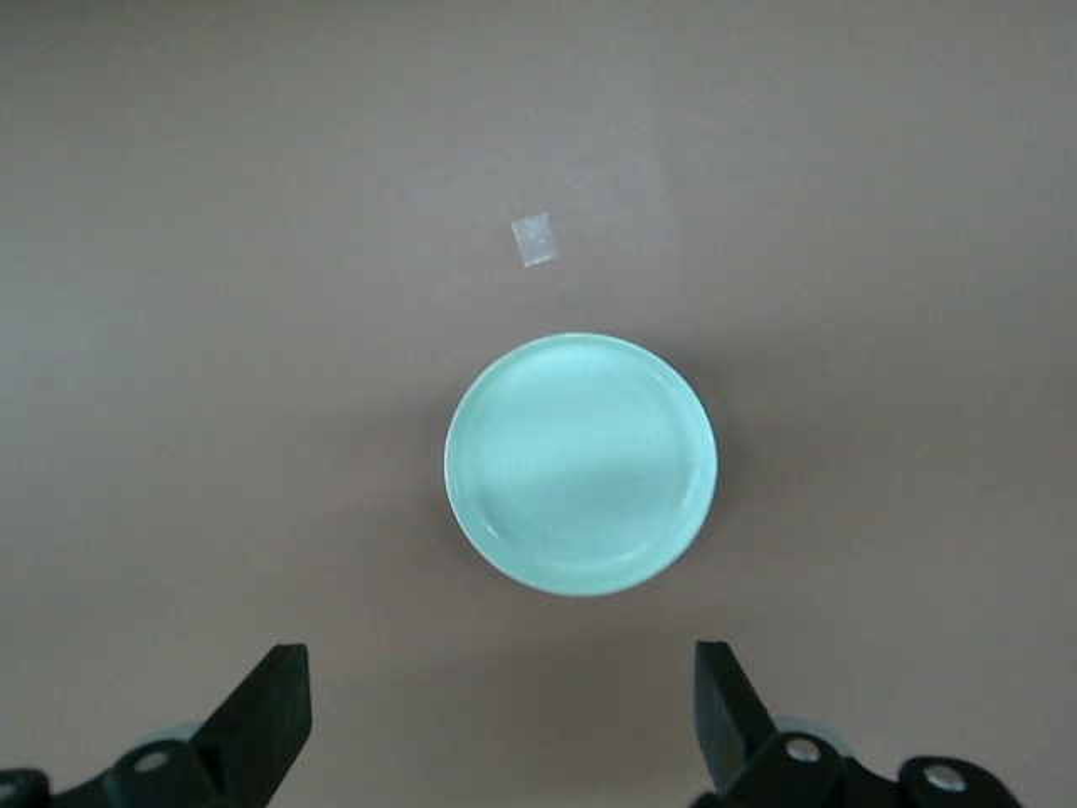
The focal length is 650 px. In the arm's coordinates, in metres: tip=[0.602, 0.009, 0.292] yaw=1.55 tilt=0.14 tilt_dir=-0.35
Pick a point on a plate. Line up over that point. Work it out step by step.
Plate: pixel (581, 453)
Going straight down, the gripper lands at: (548, 406)
Gap right in the picture ~ 0.023 m
Gap up in the picture ~ -0.034 m
Picture right, in the arm's axes = (cos(yaw), sin(yaw)) = (cos(1.55), sin(1.55)) = (0.021, 1.000)
Picture up, in the arm's axes = (-sin(yaw), cos(yaw)) = (-1.000, 0.021)
Move = gap right * picture right + gap up * picture up = 0.023 * (0.021, 1.000) + (-0.034) * (-1.000, 0.021) = (0.034, 0.022) m
New position = tip + move = (0.602, 0.009) + (0.034, 0.022) = (0.636, 0.031) m
Length of the move = sqrt(0.034**2 + 0.022**2) = 0.040 m
Lined up before moving (within 0.02 m)? 0.040 >= 0.02, so no
